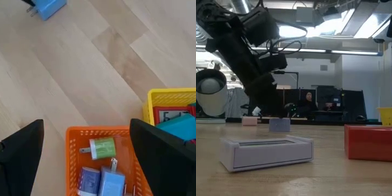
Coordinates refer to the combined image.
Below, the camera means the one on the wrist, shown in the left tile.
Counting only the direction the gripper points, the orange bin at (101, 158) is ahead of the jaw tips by 11.0 cm.
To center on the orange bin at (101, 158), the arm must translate right.
